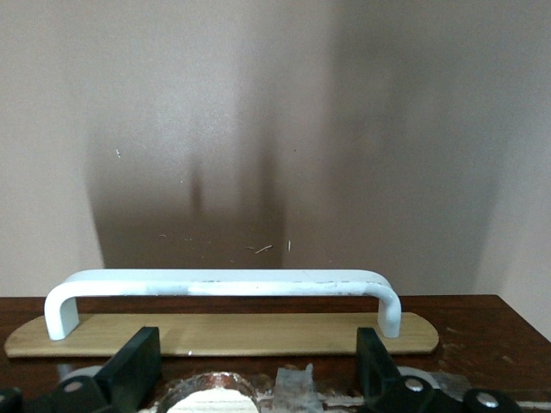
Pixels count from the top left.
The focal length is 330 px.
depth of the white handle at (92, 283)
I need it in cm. about 15.0 centimeters
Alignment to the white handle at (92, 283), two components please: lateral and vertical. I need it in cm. 7.3 centimeters left, then 3.0 centimeters up
